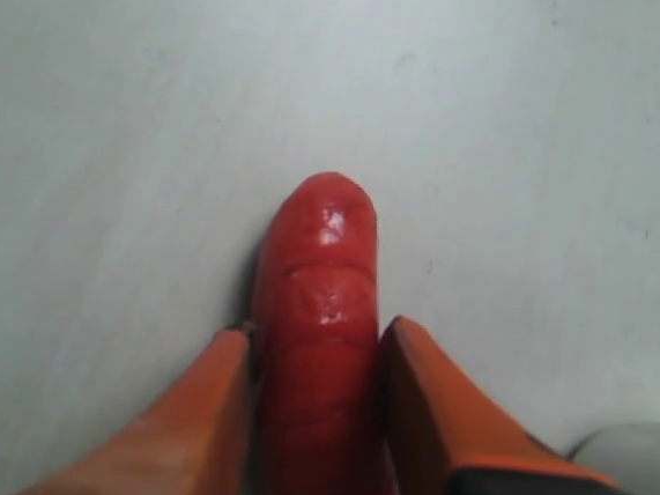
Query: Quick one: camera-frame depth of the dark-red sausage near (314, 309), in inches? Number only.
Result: 4.2
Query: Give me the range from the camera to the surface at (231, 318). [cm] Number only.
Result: 13.3
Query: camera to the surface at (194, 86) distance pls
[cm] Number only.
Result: 13.1
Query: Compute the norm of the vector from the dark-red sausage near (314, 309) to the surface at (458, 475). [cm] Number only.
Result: 4.3
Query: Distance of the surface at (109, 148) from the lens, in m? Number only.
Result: 0.126
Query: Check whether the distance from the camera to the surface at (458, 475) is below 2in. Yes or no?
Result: no
